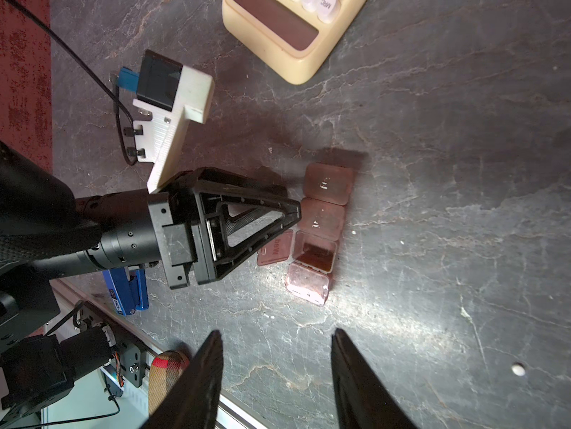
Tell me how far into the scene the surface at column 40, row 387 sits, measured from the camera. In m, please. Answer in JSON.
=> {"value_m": 0.296}
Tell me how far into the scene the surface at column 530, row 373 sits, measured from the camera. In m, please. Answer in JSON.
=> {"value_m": 0.175}
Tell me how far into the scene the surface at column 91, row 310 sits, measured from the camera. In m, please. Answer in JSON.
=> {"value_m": 0.445}
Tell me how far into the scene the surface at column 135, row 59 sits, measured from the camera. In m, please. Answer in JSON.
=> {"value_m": 0.337}
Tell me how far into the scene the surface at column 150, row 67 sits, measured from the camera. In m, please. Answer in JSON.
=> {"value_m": 0.151}
